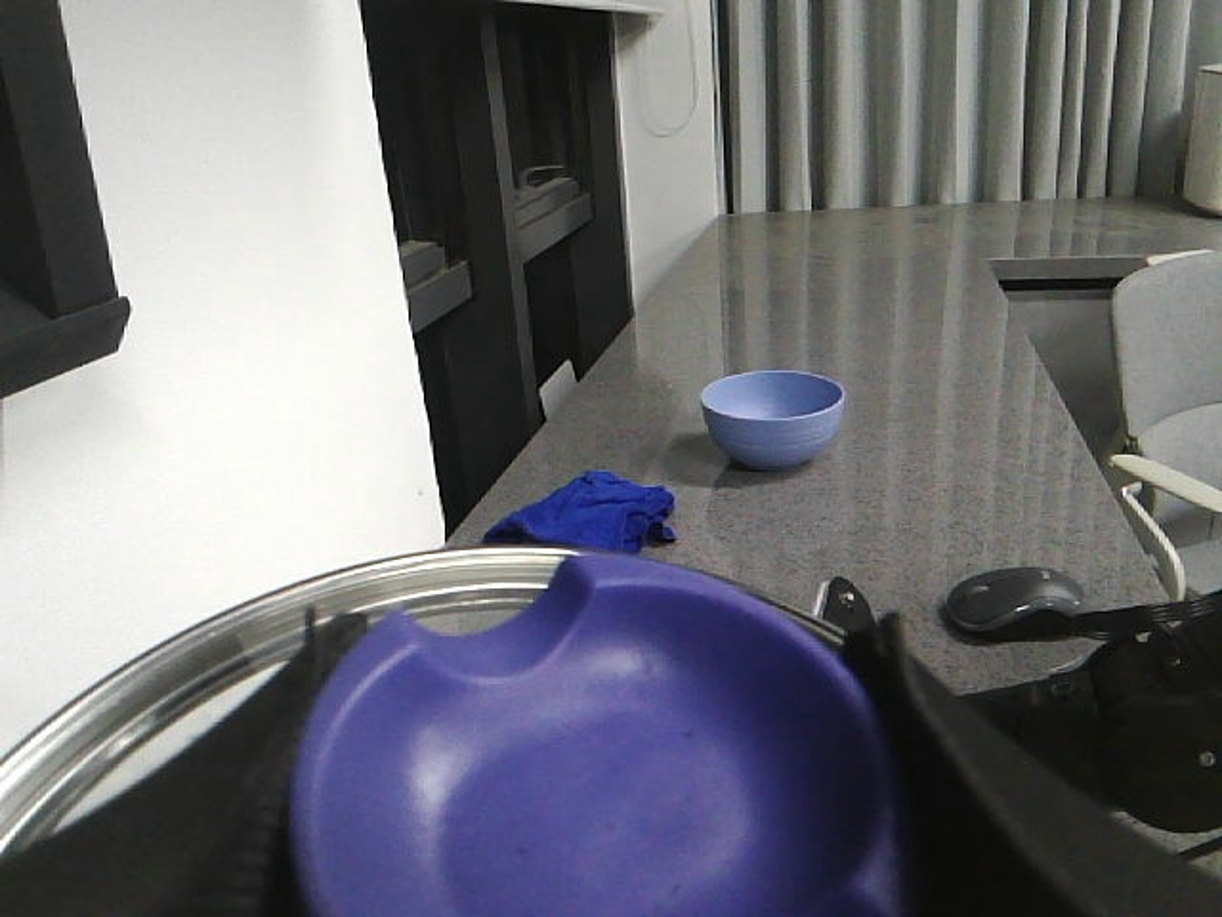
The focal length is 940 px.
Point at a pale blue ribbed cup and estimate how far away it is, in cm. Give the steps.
Pixel: (774, 438)
Edges: (705, 420), (841, 420)
Apparent size = 841 − 705 = 136 px
Physical size ≈ 13.3 cm
Depth = focal length × physical size ÷ apparent size = 940 × 13.3 ÷ 136 = 91.9 cm
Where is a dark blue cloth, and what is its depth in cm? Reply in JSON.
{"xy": [604, 511], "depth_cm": 84.4}
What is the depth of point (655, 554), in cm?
82.5
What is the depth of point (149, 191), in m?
0.503
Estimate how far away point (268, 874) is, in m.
0.076
